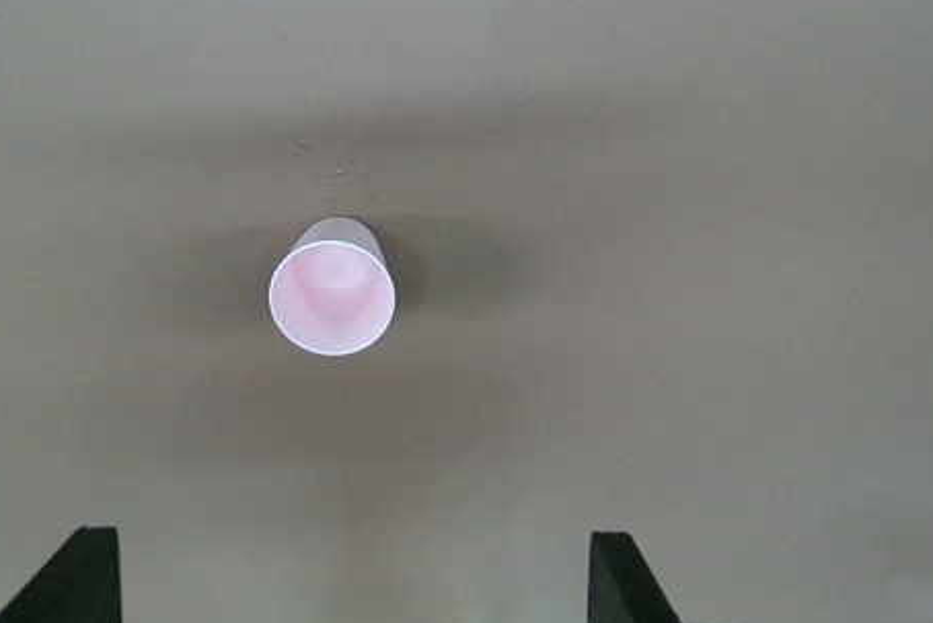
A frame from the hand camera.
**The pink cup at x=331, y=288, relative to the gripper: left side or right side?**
Left, no doubt.

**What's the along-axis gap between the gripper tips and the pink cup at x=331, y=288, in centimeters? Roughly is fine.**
About 39 centimeters.

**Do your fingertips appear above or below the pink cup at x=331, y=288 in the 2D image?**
In the 2D image, the fingertips are below the pink cup at x=331, y=288.

